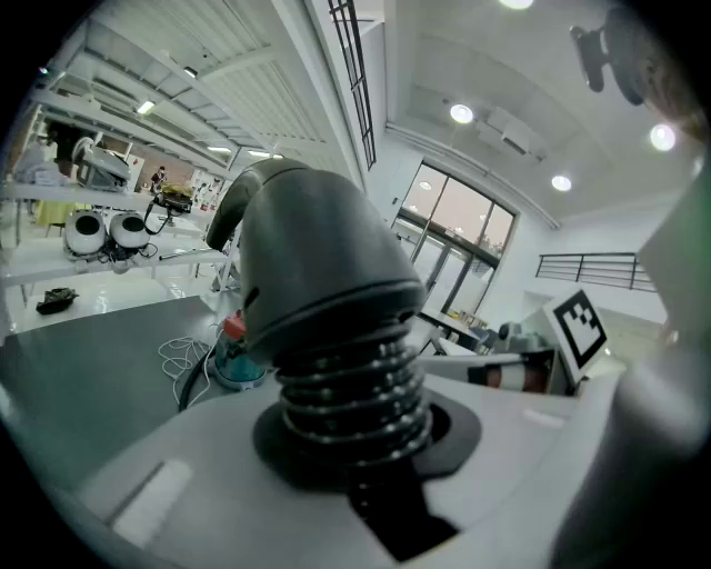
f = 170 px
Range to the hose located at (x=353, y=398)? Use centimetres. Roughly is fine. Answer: Estimated at 6 cm.
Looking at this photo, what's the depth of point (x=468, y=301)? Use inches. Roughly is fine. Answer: 183 in, roughly.
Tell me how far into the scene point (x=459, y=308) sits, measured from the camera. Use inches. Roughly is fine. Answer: About 185 in.
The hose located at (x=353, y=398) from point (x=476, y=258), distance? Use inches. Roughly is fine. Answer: That's roughly 227 in.
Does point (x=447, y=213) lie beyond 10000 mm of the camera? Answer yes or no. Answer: no
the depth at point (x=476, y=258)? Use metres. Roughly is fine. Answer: It's 4.52 m away.
